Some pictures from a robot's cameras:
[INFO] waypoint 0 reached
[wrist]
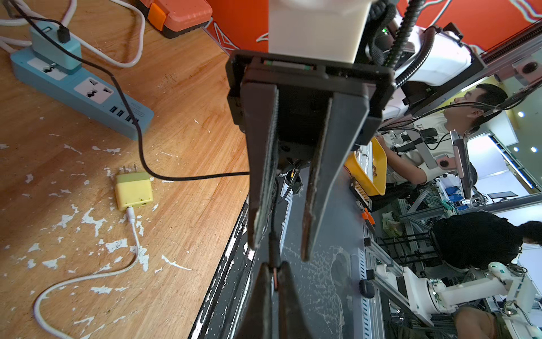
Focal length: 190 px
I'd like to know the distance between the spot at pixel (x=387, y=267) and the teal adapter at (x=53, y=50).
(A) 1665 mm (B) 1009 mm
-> B
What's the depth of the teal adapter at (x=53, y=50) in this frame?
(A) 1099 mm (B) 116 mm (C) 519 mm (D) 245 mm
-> D
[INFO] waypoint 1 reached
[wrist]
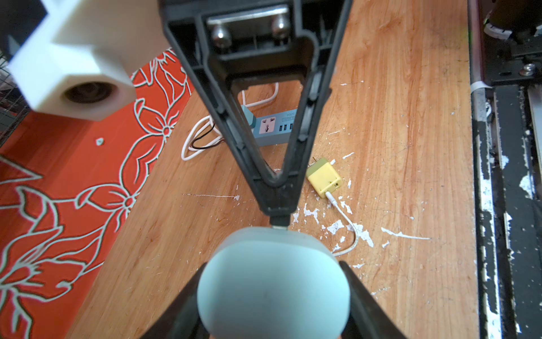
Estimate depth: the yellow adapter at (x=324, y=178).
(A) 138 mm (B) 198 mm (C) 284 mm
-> C
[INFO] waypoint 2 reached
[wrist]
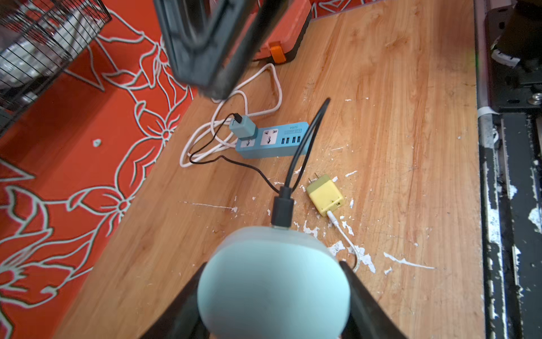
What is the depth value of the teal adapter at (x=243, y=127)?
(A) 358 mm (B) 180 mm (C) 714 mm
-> A
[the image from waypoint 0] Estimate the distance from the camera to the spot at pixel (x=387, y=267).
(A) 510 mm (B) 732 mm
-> B
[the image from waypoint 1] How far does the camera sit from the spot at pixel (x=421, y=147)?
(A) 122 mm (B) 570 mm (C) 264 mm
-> C
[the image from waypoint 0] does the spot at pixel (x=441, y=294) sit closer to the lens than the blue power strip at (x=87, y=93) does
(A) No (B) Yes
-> A
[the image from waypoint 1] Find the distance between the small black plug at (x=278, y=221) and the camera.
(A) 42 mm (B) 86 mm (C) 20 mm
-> B
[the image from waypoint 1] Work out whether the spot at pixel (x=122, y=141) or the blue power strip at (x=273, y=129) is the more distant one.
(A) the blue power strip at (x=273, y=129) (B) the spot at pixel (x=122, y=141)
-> B
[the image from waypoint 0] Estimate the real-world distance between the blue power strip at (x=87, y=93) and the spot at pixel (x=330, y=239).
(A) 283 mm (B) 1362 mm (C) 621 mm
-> C
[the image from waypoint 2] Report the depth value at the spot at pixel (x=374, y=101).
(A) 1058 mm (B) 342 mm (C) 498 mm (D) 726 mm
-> B
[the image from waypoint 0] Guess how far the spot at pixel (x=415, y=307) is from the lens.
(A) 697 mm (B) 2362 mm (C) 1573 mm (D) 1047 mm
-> A
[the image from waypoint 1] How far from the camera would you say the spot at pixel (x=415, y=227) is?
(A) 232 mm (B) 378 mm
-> A
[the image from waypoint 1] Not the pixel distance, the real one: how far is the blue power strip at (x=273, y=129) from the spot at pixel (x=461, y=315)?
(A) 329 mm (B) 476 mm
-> A
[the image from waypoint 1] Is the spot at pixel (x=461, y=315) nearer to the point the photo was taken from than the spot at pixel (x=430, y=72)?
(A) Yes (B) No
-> A
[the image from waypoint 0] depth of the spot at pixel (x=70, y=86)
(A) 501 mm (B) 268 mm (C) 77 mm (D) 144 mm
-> B
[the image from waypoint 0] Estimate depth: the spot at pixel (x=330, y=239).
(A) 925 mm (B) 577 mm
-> B
